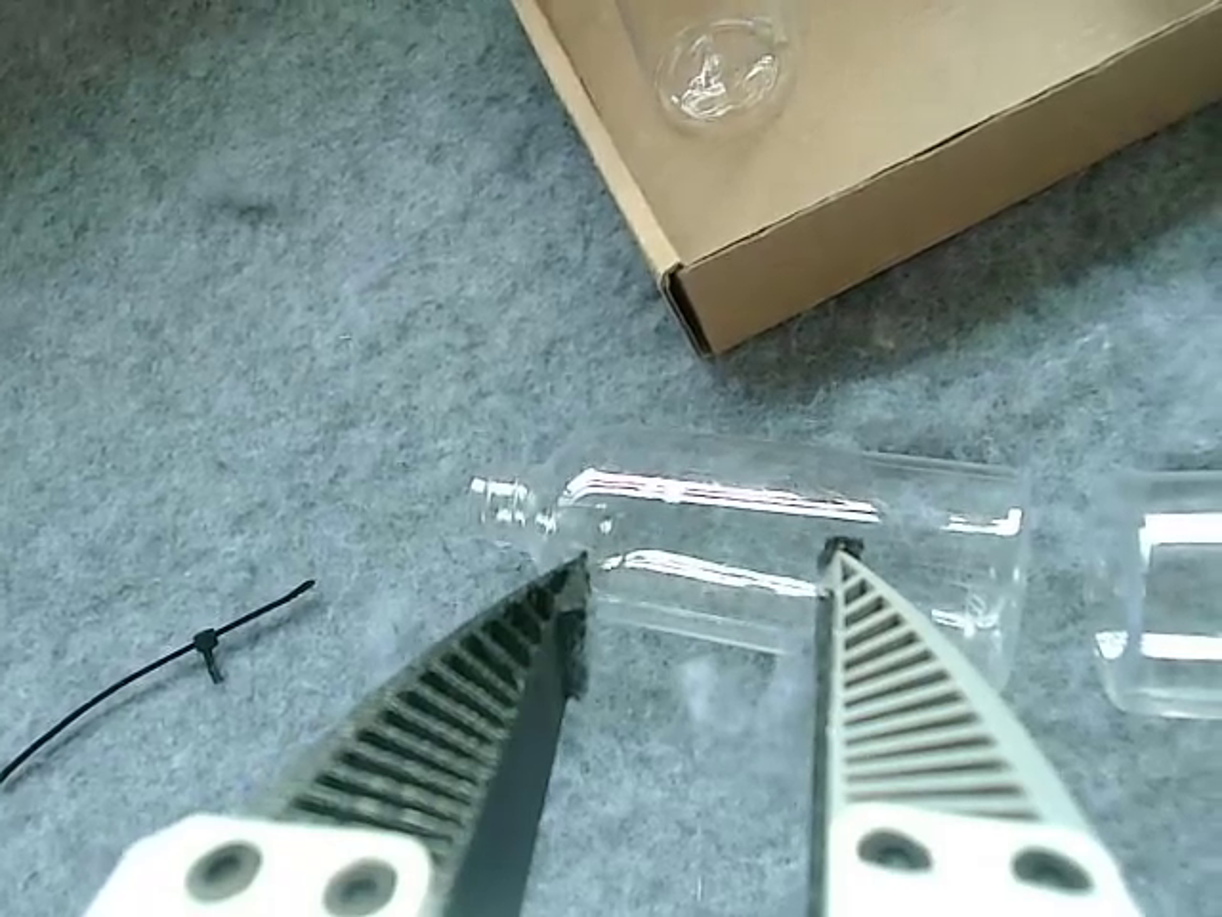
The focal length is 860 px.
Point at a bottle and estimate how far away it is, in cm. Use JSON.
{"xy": [701, 530], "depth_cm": 19.8}
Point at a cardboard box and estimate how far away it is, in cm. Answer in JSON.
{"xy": [936, 113], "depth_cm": 21.1}
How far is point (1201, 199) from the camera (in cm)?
18.7
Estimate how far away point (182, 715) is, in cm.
22.7
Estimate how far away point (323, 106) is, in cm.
28.0
